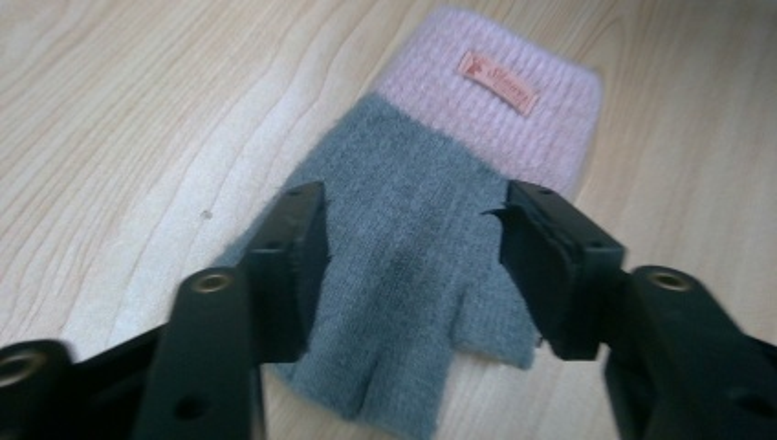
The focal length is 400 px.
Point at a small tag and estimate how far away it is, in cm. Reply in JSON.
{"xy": [481, 68], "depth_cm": 14.7}
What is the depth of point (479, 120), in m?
0.144
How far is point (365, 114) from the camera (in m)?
0.150
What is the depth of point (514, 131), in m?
0.147
